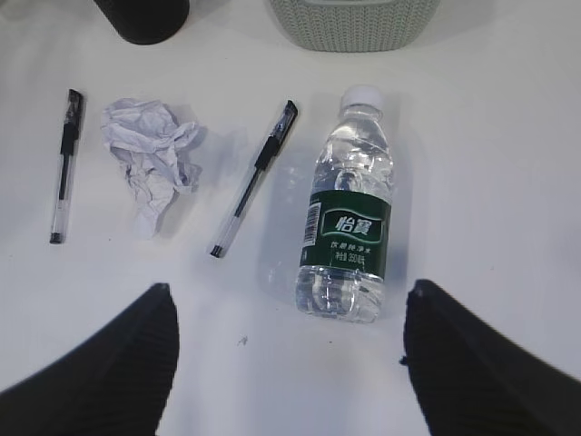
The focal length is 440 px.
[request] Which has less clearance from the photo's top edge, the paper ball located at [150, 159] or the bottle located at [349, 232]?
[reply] the paper ball
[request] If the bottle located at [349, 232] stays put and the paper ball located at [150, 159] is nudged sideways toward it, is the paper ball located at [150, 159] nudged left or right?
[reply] right
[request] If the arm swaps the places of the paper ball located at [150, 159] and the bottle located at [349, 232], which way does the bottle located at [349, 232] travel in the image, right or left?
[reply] left
